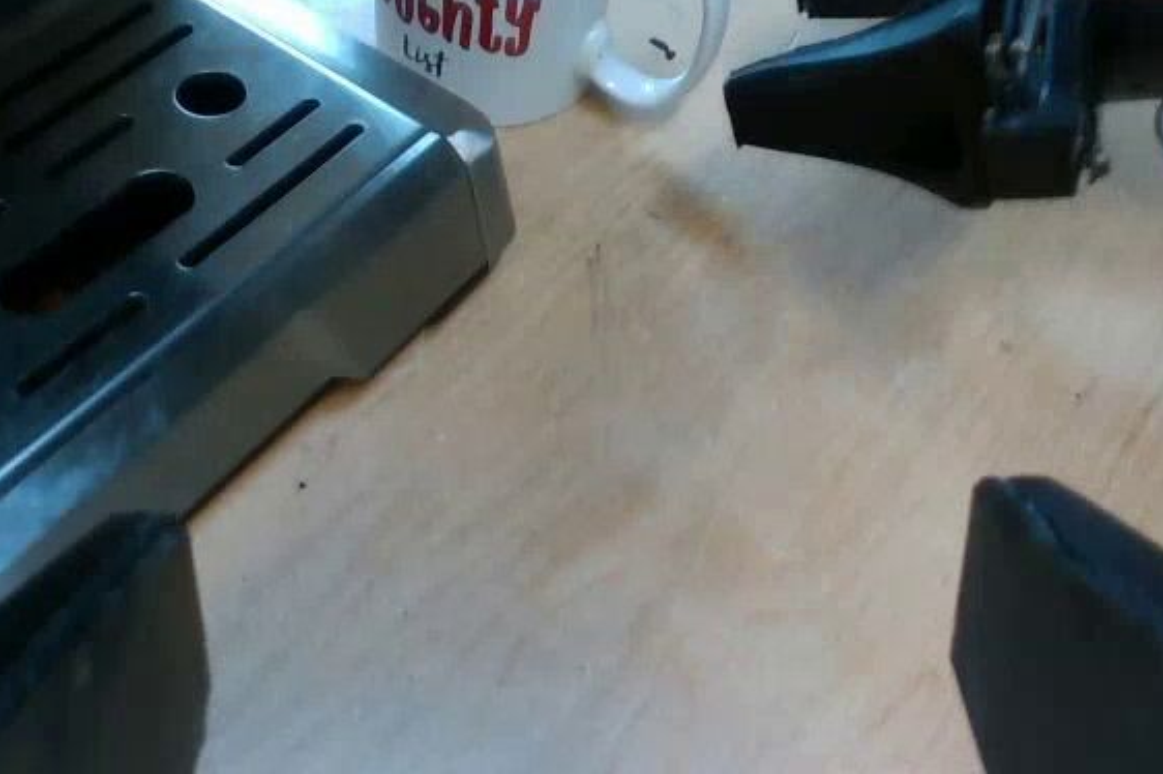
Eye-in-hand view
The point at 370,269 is 4.8 centimeters above the table.
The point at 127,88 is 5.7 centimeters above the table.
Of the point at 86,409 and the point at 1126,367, the point at 86,409 is higher.
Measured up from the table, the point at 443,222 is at 4.3 centimeters.
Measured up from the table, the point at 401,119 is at 5.8 centimeters.
